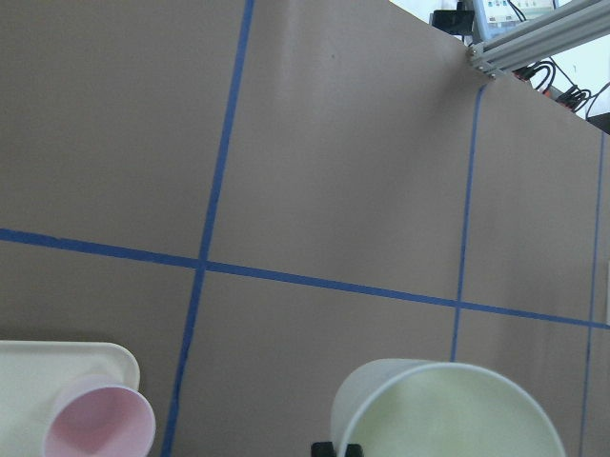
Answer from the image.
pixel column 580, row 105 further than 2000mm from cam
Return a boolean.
False
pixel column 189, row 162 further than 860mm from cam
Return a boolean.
False
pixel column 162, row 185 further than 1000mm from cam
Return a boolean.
False
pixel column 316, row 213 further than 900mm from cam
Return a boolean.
False
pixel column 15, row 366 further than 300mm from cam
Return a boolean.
True
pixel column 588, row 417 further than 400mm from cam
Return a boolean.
True
